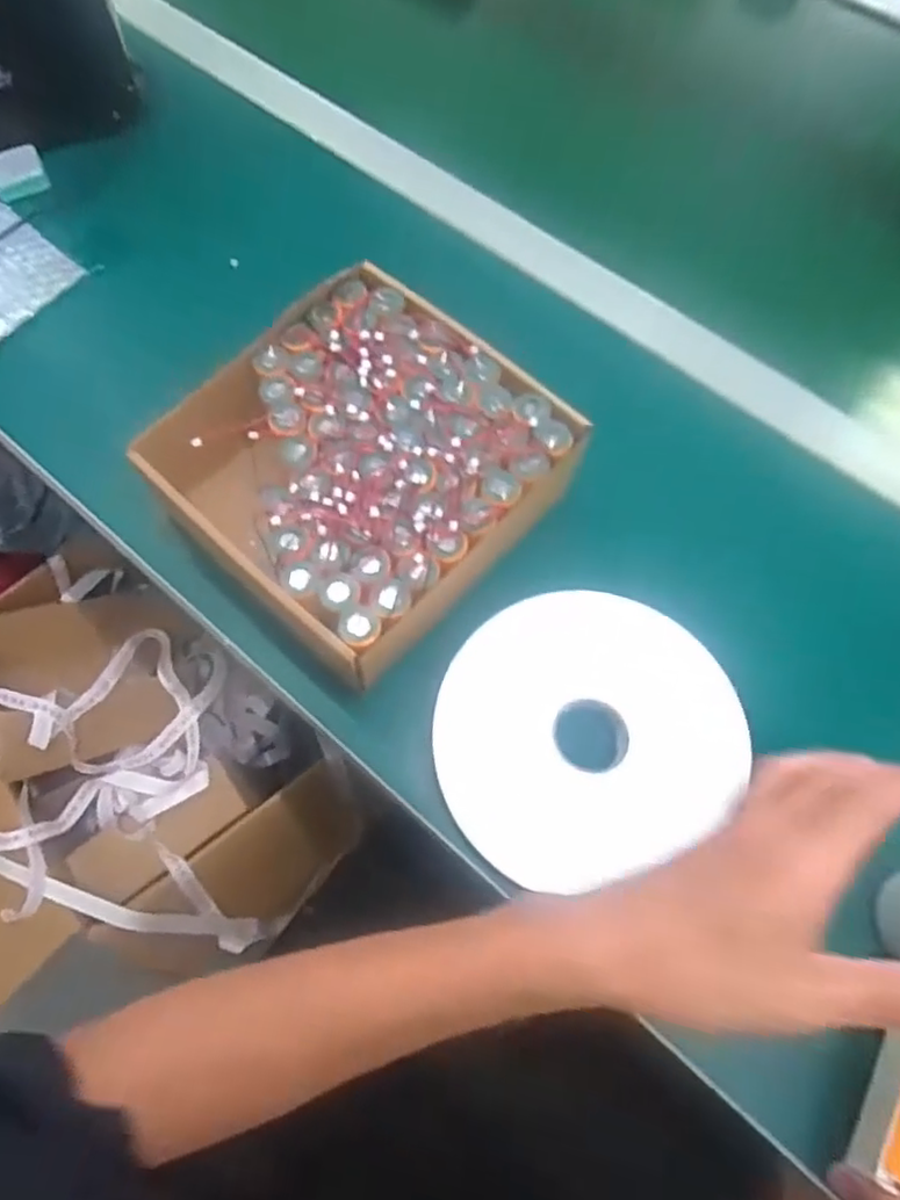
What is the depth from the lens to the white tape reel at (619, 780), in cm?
39.8
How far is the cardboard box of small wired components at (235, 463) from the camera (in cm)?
43.0
